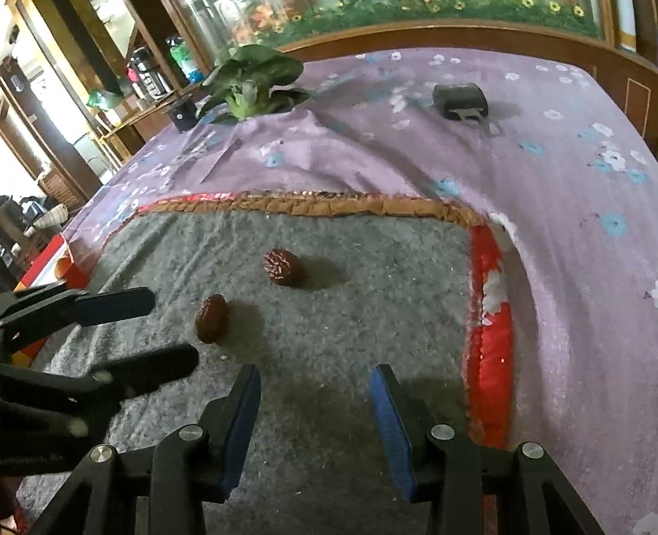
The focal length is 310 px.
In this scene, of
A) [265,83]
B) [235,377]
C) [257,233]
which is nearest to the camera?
[235,377]

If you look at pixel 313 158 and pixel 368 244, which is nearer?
pixel 368 244

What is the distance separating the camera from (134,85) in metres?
1.437

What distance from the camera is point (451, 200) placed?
189 mm

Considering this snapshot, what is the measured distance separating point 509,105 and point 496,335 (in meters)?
0.273

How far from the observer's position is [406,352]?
0.431ft

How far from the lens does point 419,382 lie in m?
0.121

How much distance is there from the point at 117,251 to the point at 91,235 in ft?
0.539

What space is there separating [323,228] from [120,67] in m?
2.430

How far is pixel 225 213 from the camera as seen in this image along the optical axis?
0.243 metres

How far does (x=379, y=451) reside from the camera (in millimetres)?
107

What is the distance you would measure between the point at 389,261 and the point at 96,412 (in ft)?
0.506

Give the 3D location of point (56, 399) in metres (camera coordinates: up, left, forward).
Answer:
(-0.047, 0.102, 0.074)

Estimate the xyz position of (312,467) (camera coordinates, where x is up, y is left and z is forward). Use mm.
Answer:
(-83, 6, 110)

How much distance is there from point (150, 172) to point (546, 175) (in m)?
0.531

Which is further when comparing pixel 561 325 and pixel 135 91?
pixel 135 91

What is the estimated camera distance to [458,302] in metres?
0.137

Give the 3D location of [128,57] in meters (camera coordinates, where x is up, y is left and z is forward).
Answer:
(1.441, 1.277, 1.378)

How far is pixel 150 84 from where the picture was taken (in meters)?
1.443

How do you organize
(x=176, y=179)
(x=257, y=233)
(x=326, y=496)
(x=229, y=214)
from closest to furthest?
(x=326, y=496) → (x=257, y=233) → (x=229, y=214) → (x=176, y=179)

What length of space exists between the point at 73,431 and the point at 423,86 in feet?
1.440

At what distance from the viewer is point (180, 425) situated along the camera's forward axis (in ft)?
0.456

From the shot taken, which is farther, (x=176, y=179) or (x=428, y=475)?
(x=176, y=179)
